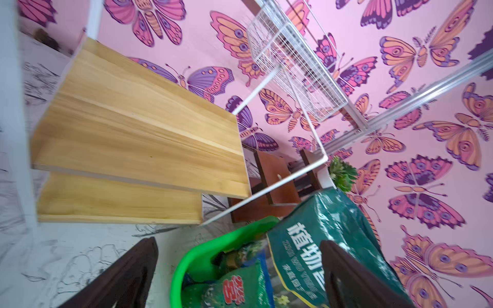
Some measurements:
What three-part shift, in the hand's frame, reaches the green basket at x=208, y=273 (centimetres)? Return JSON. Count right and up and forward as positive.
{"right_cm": -7.0, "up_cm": -32.9, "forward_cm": 17.6}
